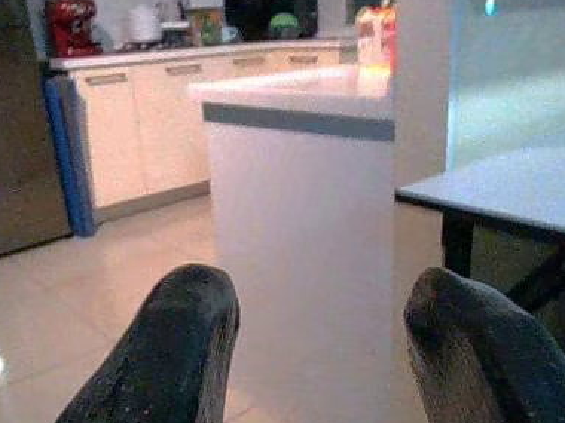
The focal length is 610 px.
<question>I want to know how far the spot at pixel [497, 156] is from the camera.
(A) 85.9 cm (B) 161.2 cm (C) 45.7 cm</question>
<answer>A</answer>
<question>Of the two, the spot at pixel [478, 349] and the spot at pixel [406, 134], which one is farther back?
(A) the spot at pixel [478, 349] (B) the spot at pixel [406, 134]</question>
<answer>B</answer>
<question>Could you tell me how far apart the spot at pixel [406, 134] and the spot at pixel [439, 23] really are?
(A) 3.5 cm (B) 7.4 cm (C) 1.6 cm (D) 15.9 cm</question>
<answer>D</answer>
<question>Which one is farther, camera-wise: the spot at pixel [466, 226] or the spot at pixel [153, 411]?
(A) the spot at pixel [153, 411] (B) the spot at pixel [466, 226]</question>
<answer>B</answer>
<question>Find the depth of the spot at pixel [439, 23].
(A) 80.4 cm (B) 136.5 cm (C) 231.7 cm (D) 47.4 cm</question>
<answer>A</answer>
<question>Please compute the straight-line distance between the spot at pixel [478, 349] and the spot at pixel [153, 411].
(A) 3.9 cm (B) 2.3 cm</question>
<answer>A</answer>
<question>The spot at pixel [439, 195]: less than 40 cm from camera?
(A) No (B) Yes</question>
<answer>A</answer>
